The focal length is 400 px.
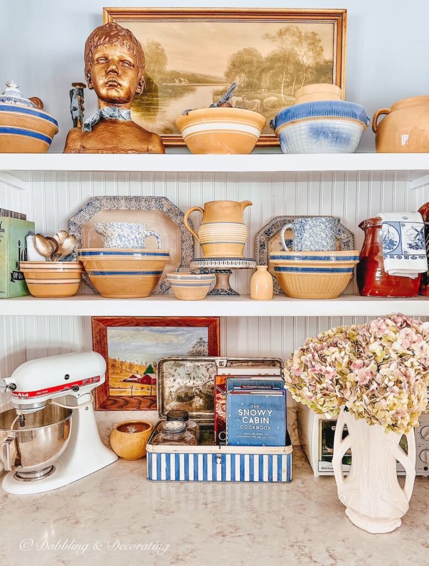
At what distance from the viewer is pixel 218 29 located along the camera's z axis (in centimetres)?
110

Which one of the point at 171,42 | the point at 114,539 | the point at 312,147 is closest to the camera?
the point at 114,539

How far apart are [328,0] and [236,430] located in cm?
117

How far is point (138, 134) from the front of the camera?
100 cm

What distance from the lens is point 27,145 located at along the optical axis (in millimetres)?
943

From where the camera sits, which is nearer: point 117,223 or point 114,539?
point 114,539

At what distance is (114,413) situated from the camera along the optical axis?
3.89 ft

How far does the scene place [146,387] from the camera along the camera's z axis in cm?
119

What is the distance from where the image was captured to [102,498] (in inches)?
36.2

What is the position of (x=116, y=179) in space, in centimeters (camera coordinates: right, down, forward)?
(-28, -30, 116)

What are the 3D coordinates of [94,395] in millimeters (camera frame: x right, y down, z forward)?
(-351, 329, 1186)

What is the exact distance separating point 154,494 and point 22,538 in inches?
10.9

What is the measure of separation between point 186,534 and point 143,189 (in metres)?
0.87

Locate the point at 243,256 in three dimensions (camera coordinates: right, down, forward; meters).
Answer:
(0.08, -0.08, 1.16)

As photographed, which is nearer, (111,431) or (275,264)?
(275,264)

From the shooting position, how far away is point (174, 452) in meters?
0.98

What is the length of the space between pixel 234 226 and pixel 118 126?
0.38 m

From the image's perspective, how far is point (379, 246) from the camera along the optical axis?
1.01 meters

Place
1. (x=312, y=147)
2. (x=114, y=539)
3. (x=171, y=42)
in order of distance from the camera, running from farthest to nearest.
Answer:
(x=171, y=42) > (x=312, y=147) > (x=114, y=539)

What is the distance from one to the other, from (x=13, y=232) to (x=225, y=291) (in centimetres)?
56

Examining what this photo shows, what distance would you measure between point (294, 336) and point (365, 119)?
1.99 feet

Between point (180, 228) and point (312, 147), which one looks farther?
point (180, 228)

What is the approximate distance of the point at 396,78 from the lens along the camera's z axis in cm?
113
